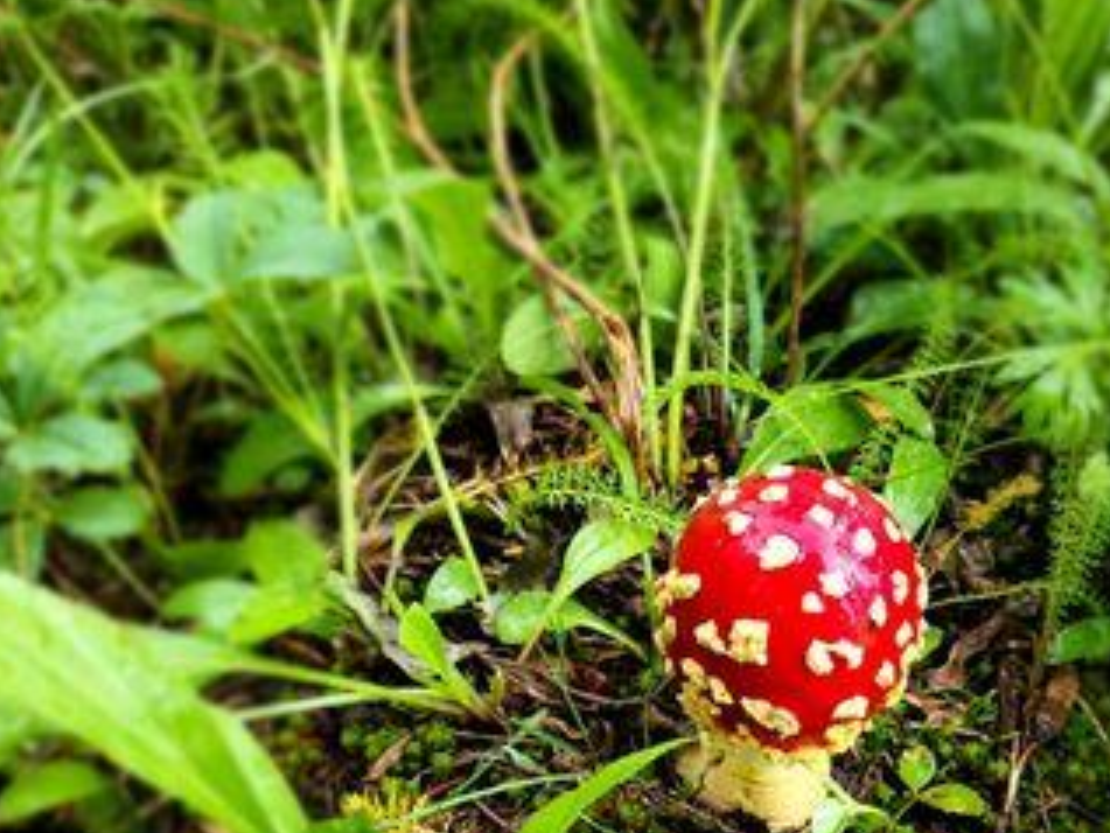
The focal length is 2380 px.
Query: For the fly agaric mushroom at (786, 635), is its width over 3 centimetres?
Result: yes
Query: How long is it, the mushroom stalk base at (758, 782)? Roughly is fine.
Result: 3 centimetres
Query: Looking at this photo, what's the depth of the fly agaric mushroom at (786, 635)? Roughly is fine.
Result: 60 centimetres
